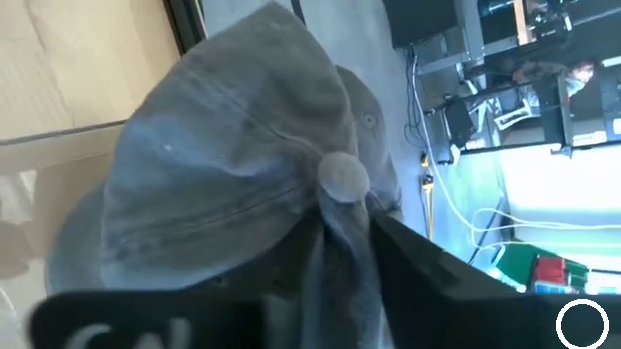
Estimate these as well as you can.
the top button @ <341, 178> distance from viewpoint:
9.6 cm
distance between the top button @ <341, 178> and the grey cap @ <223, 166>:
4.5 cm
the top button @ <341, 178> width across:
1.6 cm
